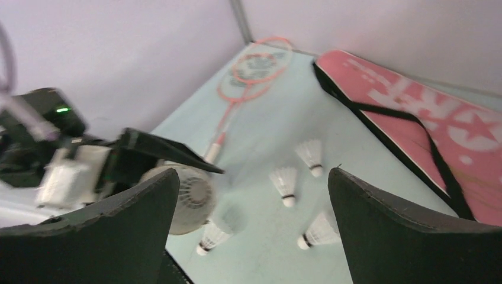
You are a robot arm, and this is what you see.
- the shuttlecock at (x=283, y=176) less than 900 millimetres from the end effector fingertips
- Yes.
